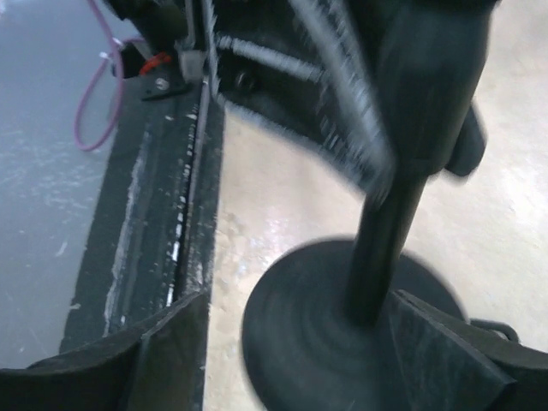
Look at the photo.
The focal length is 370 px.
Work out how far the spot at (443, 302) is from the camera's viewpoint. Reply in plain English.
The spot at (443, 302) is at a depth of 17.5 centimetres.
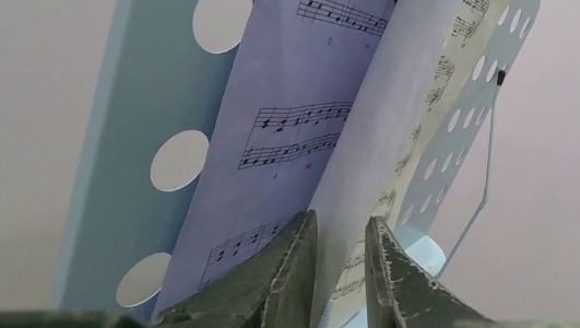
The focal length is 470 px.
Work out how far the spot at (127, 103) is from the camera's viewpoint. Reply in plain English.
The spot at (127, 103) is at a depth of 11.8 centimetres.
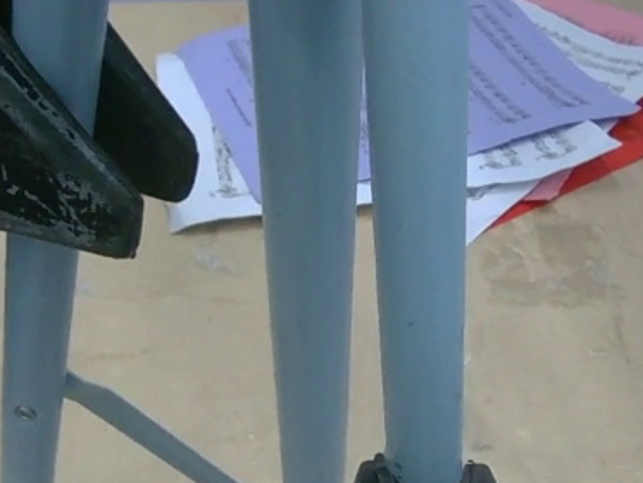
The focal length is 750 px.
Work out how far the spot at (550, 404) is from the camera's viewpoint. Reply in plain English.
The spot at (550, 404) is at a depth of 36.4 centimetres.
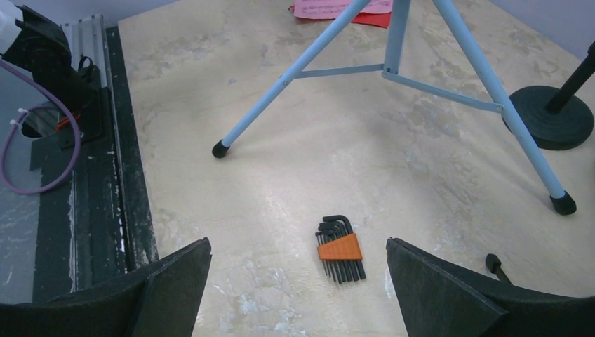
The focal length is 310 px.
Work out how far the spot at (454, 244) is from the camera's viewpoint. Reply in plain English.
The spot at (454, 244) is at a depth of 35.3 centimetres.
